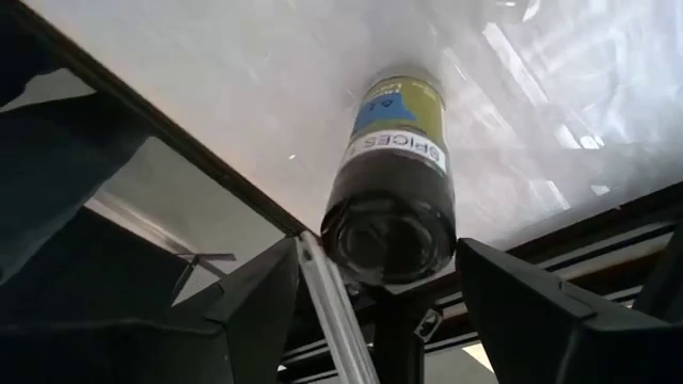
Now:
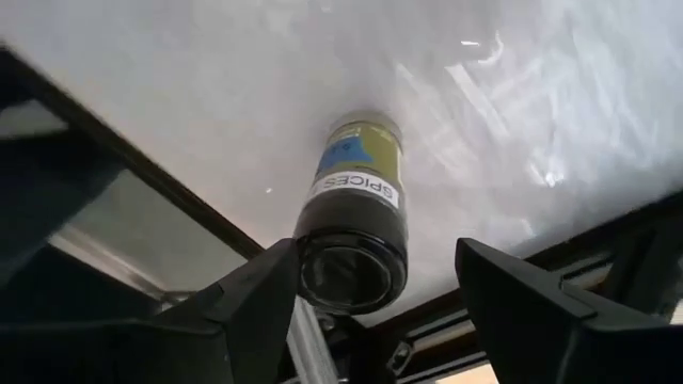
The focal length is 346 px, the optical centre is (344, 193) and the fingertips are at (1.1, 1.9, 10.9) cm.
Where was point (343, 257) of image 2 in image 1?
[384, 225]
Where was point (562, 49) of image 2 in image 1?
out of view
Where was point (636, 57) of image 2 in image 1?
out of view
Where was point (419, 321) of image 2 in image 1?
[452, 288]
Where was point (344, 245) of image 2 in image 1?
[385, 212]
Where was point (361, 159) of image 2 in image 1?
[403, 117]
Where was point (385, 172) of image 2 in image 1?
[430, 131]
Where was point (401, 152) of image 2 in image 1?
[444, 109]
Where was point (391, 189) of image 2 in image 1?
[436, 149]
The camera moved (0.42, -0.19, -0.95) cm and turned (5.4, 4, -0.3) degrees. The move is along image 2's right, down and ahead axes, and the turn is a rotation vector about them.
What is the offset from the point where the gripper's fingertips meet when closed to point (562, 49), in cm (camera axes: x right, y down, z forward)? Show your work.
Same point in image 1: out of view, so can't triangulate
Estimated depth ≈ 16.6 cm
Right of the camera ≈ 10.6 cm
Down from the camera ≈ -7.0 cm
Offset = (right, down, depth) - fingertips = (10.6, -7.0, 16.6) - (1.1, 1.9, 10.9) = (9.5, -8.9, 5.7) cm
Is that point where the fingertips would close? no
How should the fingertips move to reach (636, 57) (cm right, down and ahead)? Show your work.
Same point in image 1: out of view, so can't triangulate
Estimated depth ≈ 16.4 cm
Right of the camera ≈ 14.0 cm
Down from the camera ≈ -6.5 cm
Offset = (right, down, depth) - fingertips = (14.0, -6.5, 16.4) - (1.1, 1.9, 10.9) = (12.9, -8.4, 5.5) cm
Is that point where the fingertips would close? no
